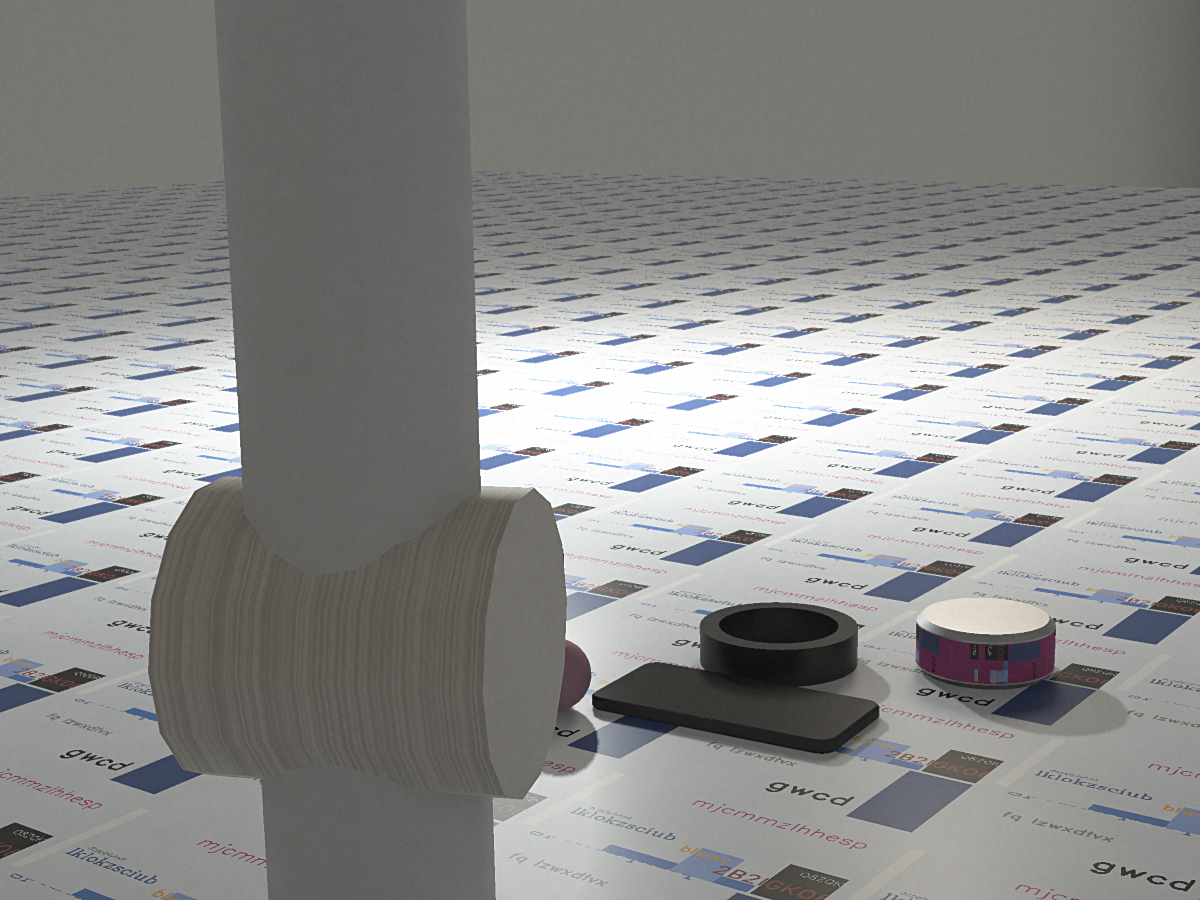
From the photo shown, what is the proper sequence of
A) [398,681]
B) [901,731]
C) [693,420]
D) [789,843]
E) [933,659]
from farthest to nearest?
[693,420] → [933,659] → [901,731] → [789,843] → [398,681]

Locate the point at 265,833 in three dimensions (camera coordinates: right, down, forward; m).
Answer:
(-0.121, 0.139, 0.651)

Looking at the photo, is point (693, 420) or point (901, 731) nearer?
point (901, 731)

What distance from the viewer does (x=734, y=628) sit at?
1.174 metres

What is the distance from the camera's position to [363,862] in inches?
24.57

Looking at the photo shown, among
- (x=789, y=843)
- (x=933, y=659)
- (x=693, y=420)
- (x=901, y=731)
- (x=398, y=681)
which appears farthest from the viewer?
(x=693, y=420)

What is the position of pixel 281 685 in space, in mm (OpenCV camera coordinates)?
(-106, 79, 601)

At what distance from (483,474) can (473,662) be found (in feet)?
3.665

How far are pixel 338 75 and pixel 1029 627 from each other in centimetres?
66.8

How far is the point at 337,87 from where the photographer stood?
1.869 ft

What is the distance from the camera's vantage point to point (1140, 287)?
3.018 metres

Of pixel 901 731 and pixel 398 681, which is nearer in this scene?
pixel 398 681

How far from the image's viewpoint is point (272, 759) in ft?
2.039

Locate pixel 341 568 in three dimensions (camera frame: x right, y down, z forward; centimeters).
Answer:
(-8.7, 4.0, 60.2)

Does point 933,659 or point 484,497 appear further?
point 933,659

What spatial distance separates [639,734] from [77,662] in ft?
1.283

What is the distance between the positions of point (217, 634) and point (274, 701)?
30 millimetres

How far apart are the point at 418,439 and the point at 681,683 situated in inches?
20.42

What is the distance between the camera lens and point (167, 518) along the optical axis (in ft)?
5.088

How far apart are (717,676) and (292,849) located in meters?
0.500

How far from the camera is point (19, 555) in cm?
143.8

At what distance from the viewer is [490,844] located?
662 mm

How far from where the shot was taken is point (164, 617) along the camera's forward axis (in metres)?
0.610
